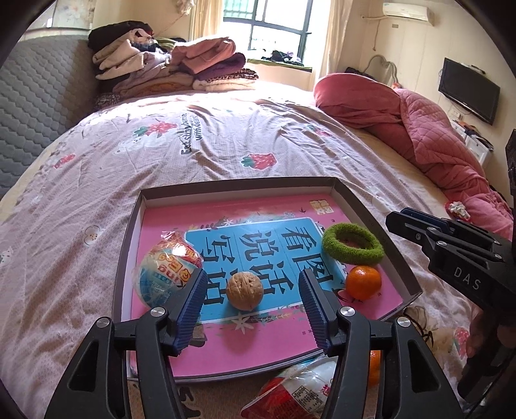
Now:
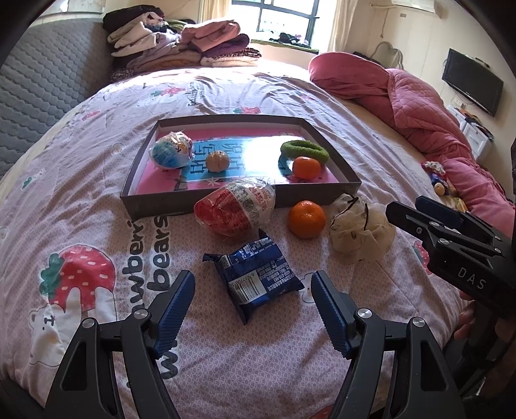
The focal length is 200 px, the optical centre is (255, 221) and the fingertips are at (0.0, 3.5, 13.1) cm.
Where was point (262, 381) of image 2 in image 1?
out of view
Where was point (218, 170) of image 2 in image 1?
[249, 309]
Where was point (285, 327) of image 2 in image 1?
out of view
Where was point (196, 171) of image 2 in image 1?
[212, 301]
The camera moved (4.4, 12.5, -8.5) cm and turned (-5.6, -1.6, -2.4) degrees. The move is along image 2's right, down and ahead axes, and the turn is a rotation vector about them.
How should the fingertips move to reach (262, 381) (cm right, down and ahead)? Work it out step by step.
In image 1: out of view, so can't triangulate
Depth ≈ 11.9 cm
Right of the camera ≈ 0.6 cm
Down from the camera ≈ 12.6 cm
Offset = (right, down, depth) - fingertips = (0.6, 12.6, 11.9) - (0.0, 3.5, 13.1) = (0.6, 9.1, -1.2) cm
Between the fingers? no
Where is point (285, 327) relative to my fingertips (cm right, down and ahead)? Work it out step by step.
In image 1: out of view, so can't triangulate
Depth ≈ 15.4 cm
Right of the camera ≈ 2.6 cm
Down from the camera ≈ 9.3 cm
Offset = (right, down, depth) - fingertips = (2.6, 9.3, 15.4) - (0.0, 3.5, 13.1) = (2.6, 5.8, 2.3) cm
Between the fingers? no
